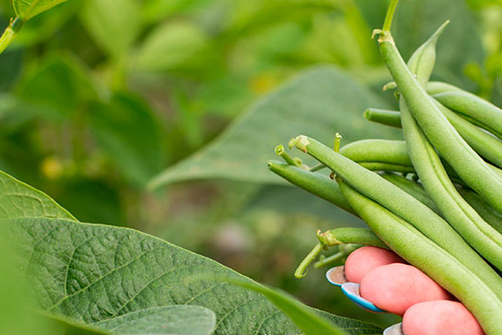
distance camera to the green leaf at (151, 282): 24 cm
